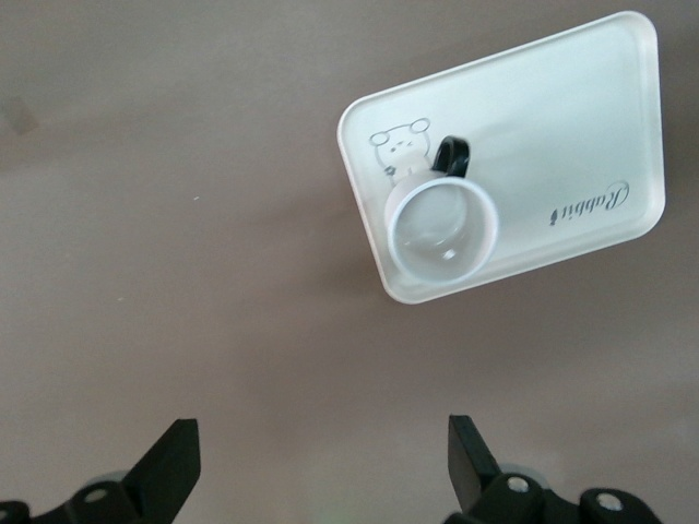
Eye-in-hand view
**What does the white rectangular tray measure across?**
31.0 centimeters

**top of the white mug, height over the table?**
8.7 centimeters

